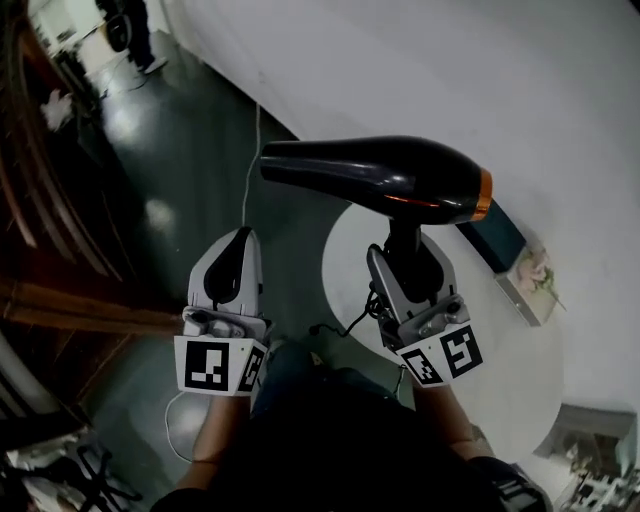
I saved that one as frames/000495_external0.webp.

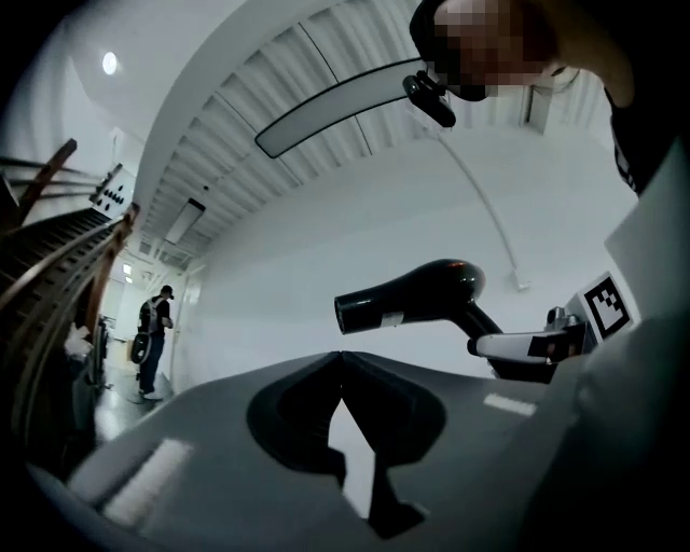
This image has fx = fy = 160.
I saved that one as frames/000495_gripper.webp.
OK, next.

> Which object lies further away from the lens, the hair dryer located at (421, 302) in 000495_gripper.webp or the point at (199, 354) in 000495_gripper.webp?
Probably the point at (199, 354) in 000495_gripper.webp.
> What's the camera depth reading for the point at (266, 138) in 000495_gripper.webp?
Roughly 72.8cm.
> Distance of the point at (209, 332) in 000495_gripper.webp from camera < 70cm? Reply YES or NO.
NO
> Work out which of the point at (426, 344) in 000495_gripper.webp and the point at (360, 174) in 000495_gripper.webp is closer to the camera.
The point at (426, 344) in 000495_gripper.webp, by the look of it.
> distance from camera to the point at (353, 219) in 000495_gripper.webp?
Roughly 101.7cm from the viewpoint.
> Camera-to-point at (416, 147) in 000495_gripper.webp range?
It's 103.7cm away.
